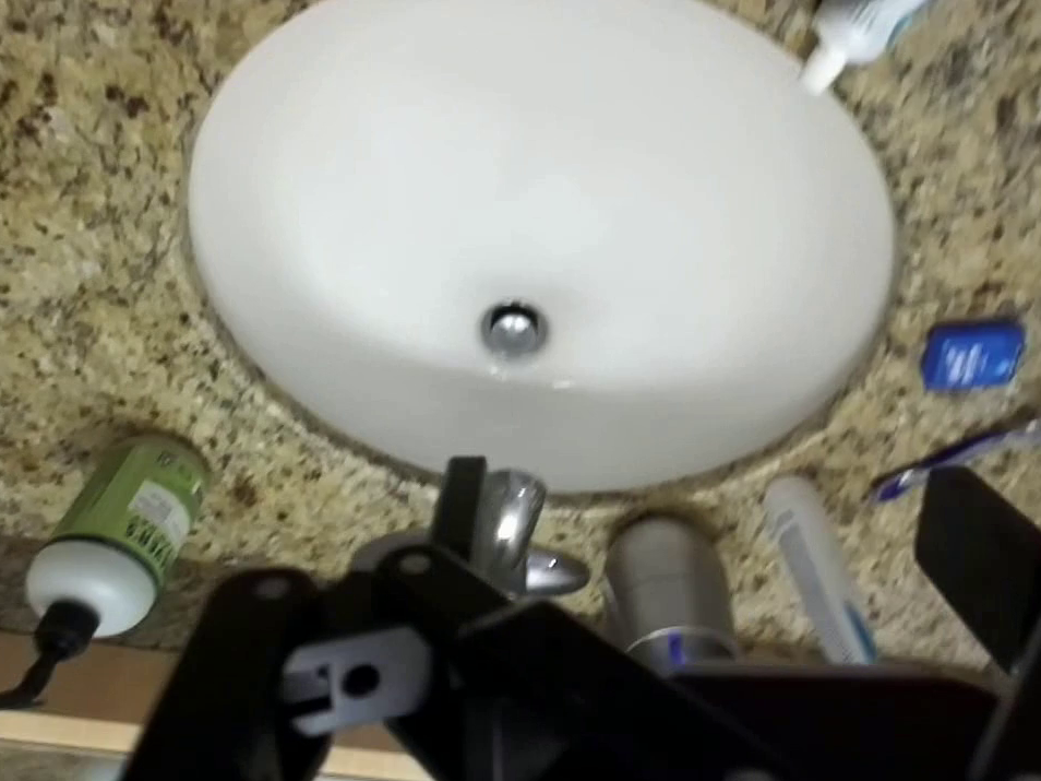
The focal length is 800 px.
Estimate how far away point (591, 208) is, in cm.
44.0
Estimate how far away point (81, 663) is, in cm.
51.4
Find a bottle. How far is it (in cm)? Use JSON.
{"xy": [99, 566], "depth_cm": 43.8}
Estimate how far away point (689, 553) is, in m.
0.546
